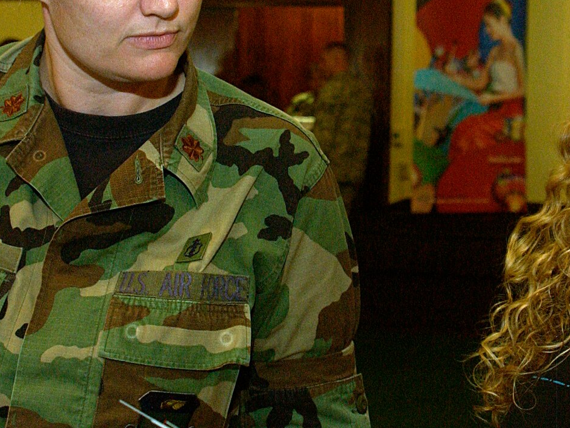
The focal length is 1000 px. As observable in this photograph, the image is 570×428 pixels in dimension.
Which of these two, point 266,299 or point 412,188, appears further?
point 412,188

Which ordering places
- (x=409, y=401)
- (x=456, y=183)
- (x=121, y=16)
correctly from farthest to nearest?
(x=456, y=183) → (x=409, y=401) → (x=121, y=16)

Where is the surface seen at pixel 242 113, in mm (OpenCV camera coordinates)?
(-64, -151, 1500)

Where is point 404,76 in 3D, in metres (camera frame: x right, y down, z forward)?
(0.89, -1.02, 7.32)

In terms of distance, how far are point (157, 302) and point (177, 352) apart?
0.24 feet

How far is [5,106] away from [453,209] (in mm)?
5577

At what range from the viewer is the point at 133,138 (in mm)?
1483

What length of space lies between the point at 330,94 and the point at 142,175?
4999 mm

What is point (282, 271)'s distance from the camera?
4.64 feet

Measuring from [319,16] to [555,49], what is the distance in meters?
1.78

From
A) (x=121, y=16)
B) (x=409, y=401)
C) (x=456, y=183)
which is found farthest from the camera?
(x=456, y=183)

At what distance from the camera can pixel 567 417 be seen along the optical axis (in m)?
1.20

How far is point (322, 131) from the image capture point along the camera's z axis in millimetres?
6342

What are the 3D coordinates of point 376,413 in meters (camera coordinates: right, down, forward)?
(0.38, 0.83, 4.21)

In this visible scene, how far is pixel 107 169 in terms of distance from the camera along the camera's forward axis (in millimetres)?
1461

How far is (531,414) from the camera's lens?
4.14 ft

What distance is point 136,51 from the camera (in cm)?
136

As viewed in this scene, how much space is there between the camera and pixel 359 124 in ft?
20.9

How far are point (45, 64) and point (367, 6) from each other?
5992mm

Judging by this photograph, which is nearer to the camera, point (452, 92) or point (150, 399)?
point (150, 399)

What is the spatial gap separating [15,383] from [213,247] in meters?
0.31

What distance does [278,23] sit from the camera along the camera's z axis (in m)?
7.59

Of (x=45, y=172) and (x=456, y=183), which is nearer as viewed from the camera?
(x=45, y=172)
